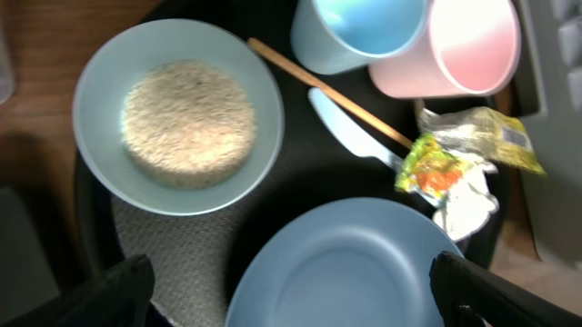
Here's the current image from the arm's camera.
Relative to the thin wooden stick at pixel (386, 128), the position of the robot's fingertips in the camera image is lower.
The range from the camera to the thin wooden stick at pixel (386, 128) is 259 mm.
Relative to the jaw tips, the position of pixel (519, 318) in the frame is lower.
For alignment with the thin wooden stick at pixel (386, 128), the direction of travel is right.
